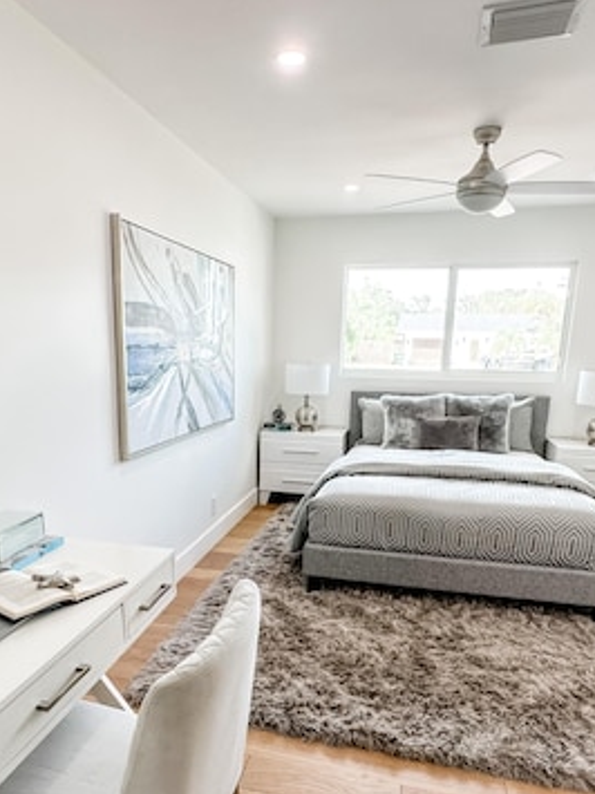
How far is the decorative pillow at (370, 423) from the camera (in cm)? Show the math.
Opposite edges: (369, 396), (372, 445)
Real size ~ 39.0 cm
Size in the image = sqrt((372 - 369)**2 + (445 - 396)**2) = 49 px
Focal length ~ 590 px
Distance from the camera = focal length * real size / size in the image = 590 * 39.0 / 49 = 469.6 cm
